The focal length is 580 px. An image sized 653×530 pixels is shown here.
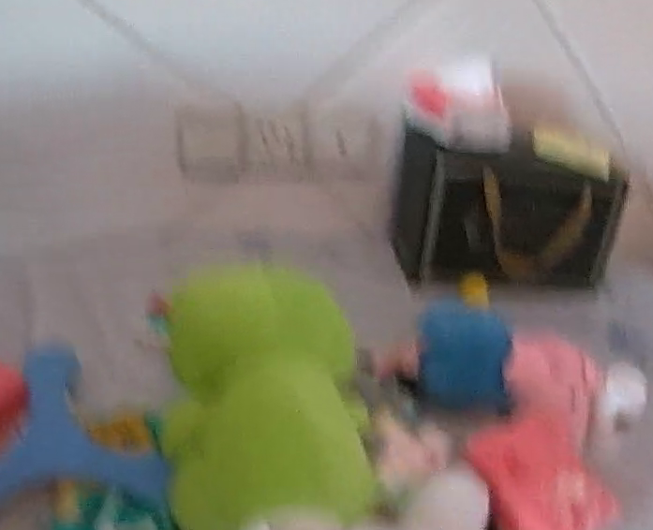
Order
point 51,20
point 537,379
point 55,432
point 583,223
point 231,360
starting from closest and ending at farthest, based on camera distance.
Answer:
point 231,360, point 55,432, point 537,379, point 51,20, point 583,223

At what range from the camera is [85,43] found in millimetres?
639

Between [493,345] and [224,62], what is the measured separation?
46.1cm

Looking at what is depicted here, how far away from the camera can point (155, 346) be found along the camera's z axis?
0.586 m

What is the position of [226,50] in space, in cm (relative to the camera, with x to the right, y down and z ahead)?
(-11.2, -27.2, 68.1)

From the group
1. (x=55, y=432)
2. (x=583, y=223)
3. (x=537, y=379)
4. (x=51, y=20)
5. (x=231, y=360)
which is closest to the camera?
(x=231, y=360)

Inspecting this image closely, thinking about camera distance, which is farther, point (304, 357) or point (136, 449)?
point (136, 449)

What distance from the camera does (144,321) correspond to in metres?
0.601

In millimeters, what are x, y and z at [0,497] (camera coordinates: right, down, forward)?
(-251, 177, 370)

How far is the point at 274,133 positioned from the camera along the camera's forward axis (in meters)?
0.743

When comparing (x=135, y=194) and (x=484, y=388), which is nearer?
(x=484, y=388)

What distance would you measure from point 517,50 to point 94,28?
547 millimetres

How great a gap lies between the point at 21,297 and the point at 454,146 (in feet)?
1.828

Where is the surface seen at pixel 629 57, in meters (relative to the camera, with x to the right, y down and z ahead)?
(0.468, -0.330, 0.756)

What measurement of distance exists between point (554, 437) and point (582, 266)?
364 mm

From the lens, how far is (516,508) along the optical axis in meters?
0.370

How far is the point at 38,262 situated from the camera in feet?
2.377

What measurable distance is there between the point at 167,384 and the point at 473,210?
1.309 ft

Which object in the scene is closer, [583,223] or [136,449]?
[136,449]

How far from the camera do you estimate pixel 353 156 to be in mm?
775

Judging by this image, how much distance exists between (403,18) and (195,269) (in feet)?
1.399

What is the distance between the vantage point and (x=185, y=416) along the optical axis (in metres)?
0.375

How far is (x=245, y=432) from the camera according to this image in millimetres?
333
